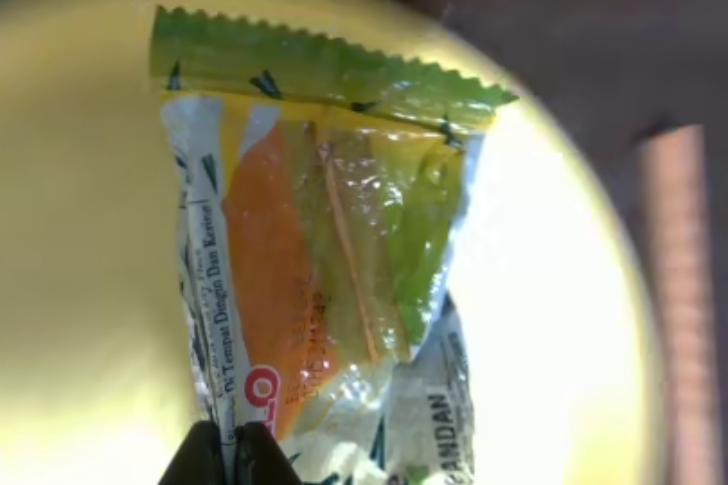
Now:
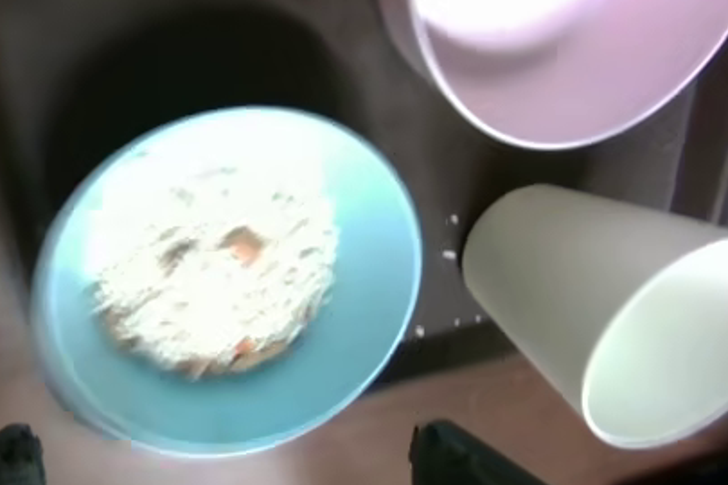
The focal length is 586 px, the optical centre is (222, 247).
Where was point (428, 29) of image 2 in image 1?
out of view
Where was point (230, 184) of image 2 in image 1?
out of view
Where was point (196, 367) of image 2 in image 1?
out of view
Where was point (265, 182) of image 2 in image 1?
out of view
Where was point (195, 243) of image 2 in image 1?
out of view
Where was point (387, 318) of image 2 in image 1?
out of view
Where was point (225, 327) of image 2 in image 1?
out of view
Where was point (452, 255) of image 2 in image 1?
out of view
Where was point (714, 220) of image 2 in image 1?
out of view
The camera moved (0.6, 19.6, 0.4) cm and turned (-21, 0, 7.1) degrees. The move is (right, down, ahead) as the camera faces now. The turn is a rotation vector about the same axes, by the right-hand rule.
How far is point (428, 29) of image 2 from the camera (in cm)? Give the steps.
Same point in image 1: out of view, so can't triangulate
Depth by eye ≈ 20.4 cm
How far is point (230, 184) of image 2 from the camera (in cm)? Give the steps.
Same point in image 1: out of view, so can't triangulate
Depth by eye ≈ 20.0 cm
